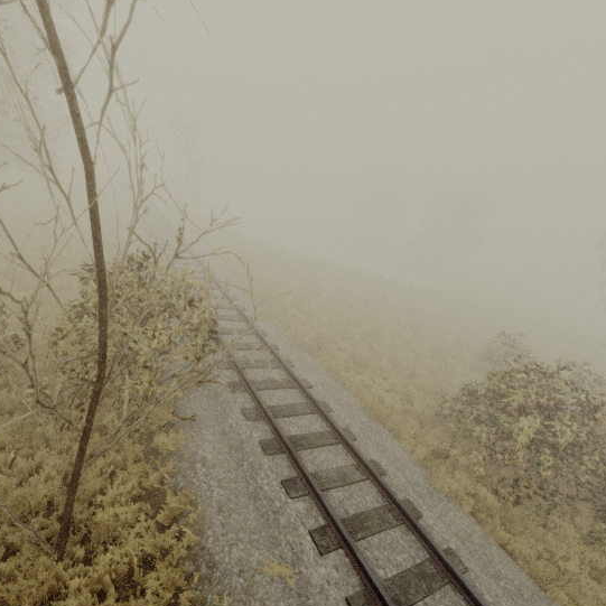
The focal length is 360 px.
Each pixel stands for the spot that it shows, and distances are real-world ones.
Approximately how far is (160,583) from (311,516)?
254cm

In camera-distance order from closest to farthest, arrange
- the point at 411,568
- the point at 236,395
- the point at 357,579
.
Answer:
the point at 357,579 < the point at 411,568 < the point at 236,395

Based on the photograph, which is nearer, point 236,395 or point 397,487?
point 397,487

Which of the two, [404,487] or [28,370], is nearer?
[28,370]

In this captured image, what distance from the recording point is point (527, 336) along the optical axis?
86.2 ft

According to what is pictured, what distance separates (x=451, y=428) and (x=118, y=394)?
9.20m

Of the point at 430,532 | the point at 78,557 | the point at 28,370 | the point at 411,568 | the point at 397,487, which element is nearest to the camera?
the point at 28,370

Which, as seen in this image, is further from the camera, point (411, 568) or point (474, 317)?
point (474, 317)

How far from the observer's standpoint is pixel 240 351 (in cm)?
1104

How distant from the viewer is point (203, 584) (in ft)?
17.2

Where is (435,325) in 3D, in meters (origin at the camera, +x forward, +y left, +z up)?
(22.81, -8.22, -1.36)

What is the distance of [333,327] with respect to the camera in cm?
1548

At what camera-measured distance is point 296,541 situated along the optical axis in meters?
5.92

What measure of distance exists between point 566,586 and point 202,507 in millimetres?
7192

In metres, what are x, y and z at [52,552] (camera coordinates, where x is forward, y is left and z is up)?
(4.89, 3.43, -3.40)

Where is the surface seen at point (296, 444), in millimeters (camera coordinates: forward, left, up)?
(7913, 162, -3053)

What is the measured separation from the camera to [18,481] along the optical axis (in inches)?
230

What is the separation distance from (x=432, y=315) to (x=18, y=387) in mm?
22908
